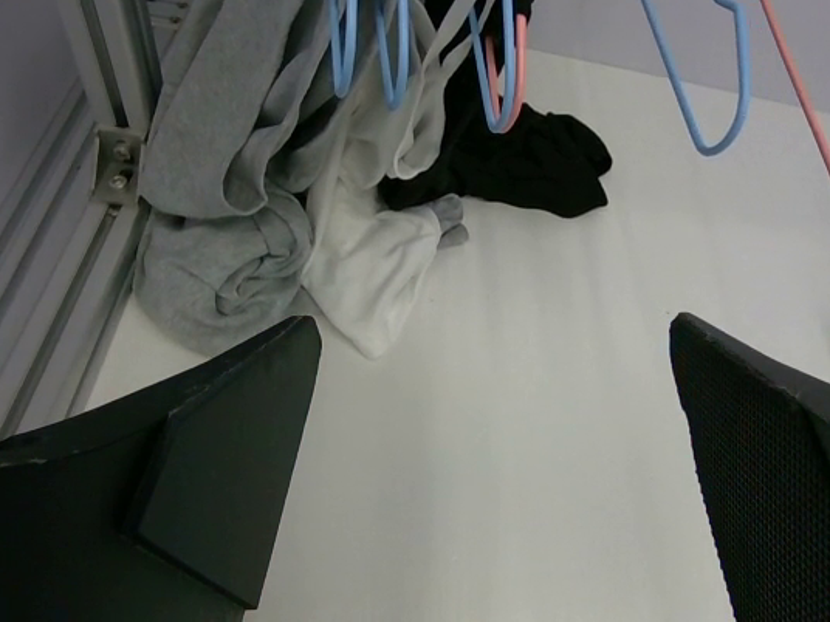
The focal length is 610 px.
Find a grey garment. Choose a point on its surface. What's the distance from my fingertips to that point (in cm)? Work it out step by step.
Where the fingertips would meet: at (488, 329), depth ~ 14.9 cm
Grey garment: at (217, 280), depth ~ 42.1 cm
Ahead = object depth - fingertip depth = 42.1 - 14.9 = 27.2 cm
Right of the fingertips ~ -18.8 cm
Down from the fingertips ~ 0.1 cm
Distance = sqrt(ahead**2 + right**2 + down**2) = sqrt(27.2**2 + (-18.8)**2 + 0.1**2) = 33.1 cm
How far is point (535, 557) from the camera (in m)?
0.407
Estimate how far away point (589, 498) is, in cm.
44.1
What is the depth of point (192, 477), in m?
0.089
